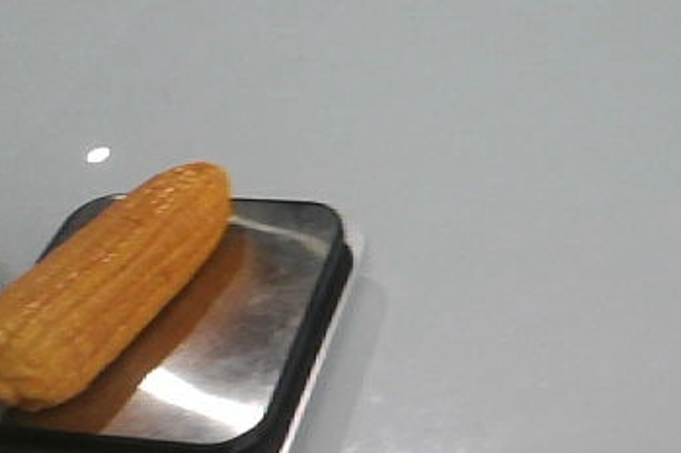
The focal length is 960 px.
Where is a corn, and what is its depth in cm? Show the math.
Pixel: (71, 313)
Endpoints: (67, 240), (147, 323)
Apparent size = √((147 - 67)² + (323 - 240)²) = 115 px
Physical size ≈ 4.5 cm
Depth = focal length × physical size / apparent size = 960 × 4.5 / 115 = 37.6 cm
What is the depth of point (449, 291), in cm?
45.6
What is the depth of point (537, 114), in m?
0.557
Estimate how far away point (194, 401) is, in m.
0.372
